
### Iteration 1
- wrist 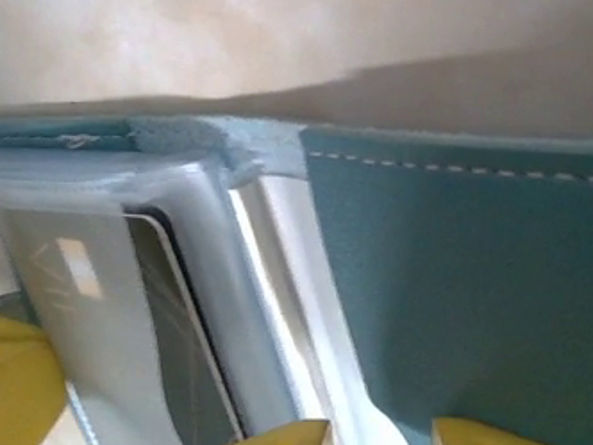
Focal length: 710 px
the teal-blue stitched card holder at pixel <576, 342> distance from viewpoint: 7 cm

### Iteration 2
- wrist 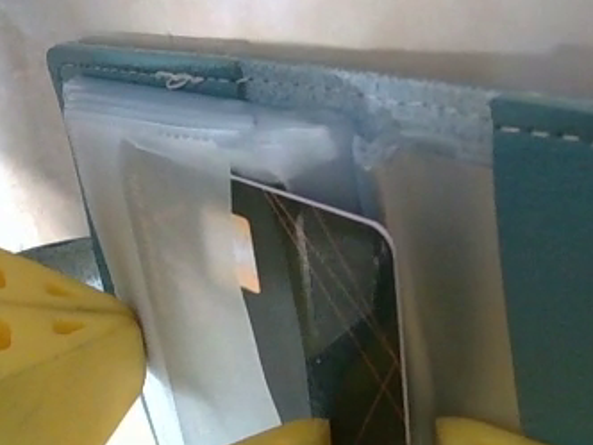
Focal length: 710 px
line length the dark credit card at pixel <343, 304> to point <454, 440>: 2 cm
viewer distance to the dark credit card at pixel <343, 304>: 9 cm

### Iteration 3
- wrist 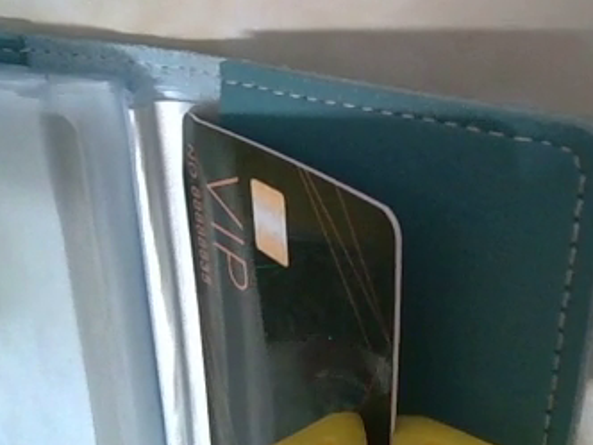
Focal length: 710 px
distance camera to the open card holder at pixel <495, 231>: 9 cm

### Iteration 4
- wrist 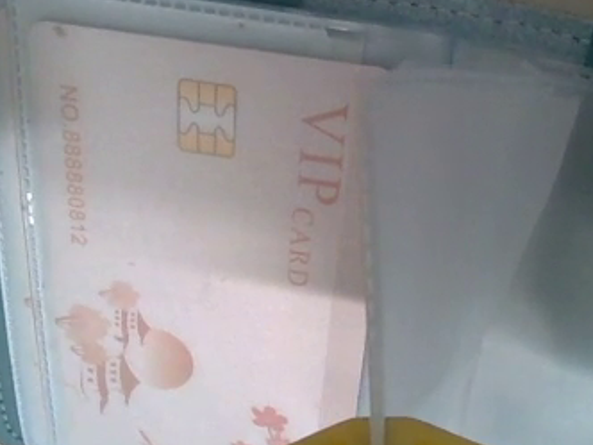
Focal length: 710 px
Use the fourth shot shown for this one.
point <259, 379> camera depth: 14 cm
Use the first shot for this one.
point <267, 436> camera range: 9 cm
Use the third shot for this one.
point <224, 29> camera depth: 11 cm
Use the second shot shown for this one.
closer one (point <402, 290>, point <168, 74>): Point <402, 290>
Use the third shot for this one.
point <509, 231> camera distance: 9 cm
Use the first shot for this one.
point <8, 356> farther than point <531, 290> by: 7 cm
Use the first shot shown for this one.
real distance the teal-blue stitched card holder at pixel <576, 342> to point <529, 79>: 3 cm
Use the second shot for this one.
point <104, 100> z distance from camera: 12 cm
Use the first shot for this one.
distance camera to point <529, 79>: 7 cm
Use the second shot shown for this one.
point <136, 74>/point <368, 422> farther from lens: Point <136, 74>
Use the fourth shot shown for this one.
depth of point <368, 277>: 12 cm
